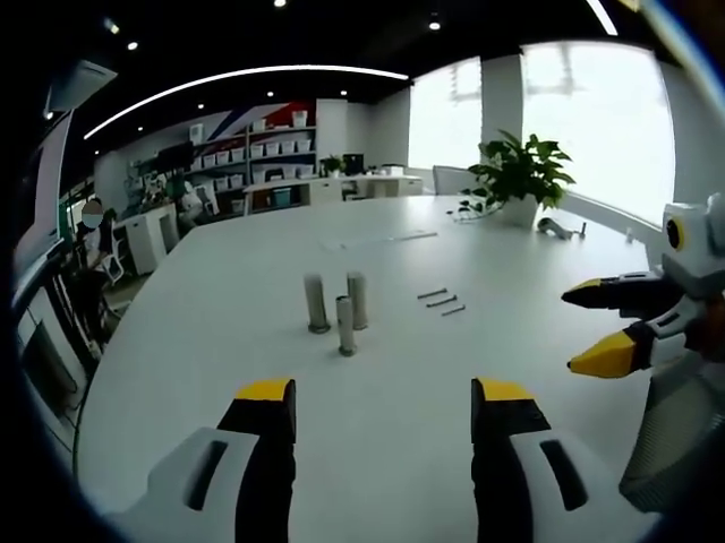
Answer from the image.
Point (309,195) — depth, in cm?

around 279.0 centimetres

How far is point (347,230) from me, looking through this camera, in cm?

around 64.7 centimetres

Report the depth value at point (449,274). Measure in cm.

around 40.4 centimetres

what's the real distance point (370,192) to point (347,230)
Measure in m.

around 3.425 metres

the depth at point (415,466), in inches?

around 5.0 inches

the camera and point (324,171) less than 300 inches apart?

yep

